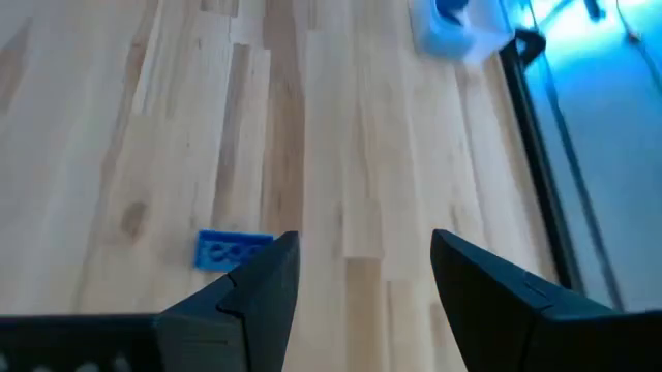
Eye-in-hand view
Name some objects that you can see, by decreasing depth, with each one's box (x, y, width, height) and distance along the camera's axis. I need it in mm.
1. white plastic container: [410, 0, 102, 65]; 456 mm
2. blue plastic block: [194, 230, 80, 43]; 290 mm

